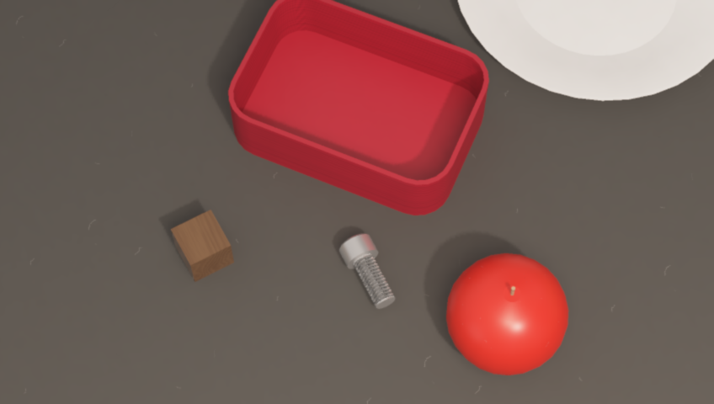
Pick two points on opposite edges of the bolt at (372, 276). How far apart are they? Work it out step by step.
Actual size: about 5.5 cm
Edge pixels: (351, 237), (387, 305)
Size in pixels = sqrt((387 - 351)^2 + (305 - 237)^2) = 77 px
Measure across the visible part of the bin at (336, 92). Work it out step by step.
Actual size: about 17.9 cm
Edge pixels: (244, 57), (471, 145)
Size in pixels = sqrt((471 - 244)^2 + (145 - 57)^2) = 243 px
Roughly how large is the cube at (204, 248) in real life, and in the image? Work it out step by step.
Actual size: about 4.2 cm
Edge pixels: (190, 219), (215, 271)
Size in pixels = sqrt((215 - 190)^2 + (271 - 219)^2) = 58 px
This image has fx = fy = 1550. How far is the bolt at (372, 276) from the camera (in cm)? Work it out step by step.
Distance = focal length * actual size / size in pixels = 1550 * 5.5 / 77 = 110.7 cm
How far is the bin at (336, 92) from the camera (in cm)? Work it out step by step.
Distance = focal length * actual size / size in pixels = 1550 * 17.9 / 243 = 114.2 cm
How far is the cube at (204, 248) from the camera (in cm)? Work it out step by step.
Distance = focal length * actual size / size in pixels = 1550 * 4.2 / 58 = 112.2 cm
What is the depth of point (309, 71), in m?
1.194
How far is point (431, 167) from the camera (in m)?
1.159
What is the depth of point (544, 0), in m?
1.219
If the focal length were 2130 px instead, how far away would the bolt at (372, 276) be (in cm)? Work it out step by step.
Distance = focal length * actual size / size in pixels = 2130 * 5.5 / 77 = 152.1 cm
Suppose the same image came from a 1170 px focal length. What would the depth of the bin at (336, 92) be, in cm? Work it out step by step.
Distance = focal length * actual size / size in pixels = 1170 * 17.9 / 243 = 86.2 cm
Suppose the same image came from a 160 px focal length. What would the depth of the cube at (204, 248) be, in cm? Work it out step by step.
Distance = focal length * actual size / size in pixels = 160 * 4.2 / 58 = 11.6 cm
